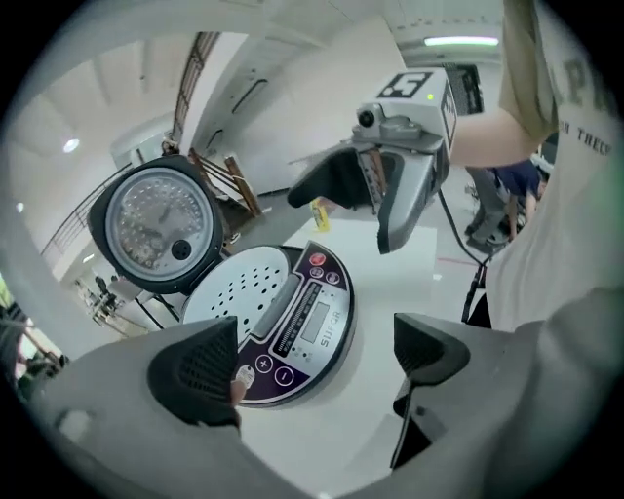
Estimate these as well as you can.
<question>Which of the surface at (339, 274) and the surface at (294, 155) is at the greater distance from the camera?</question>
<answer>surface at (294, 155)</answer>
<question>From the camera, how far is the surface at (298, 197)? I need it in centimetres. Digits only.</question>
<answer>16.7</answer>
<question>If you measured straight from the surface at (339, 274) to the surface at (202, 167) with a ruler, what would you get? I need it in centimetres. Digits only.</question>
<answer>488.6</answer>
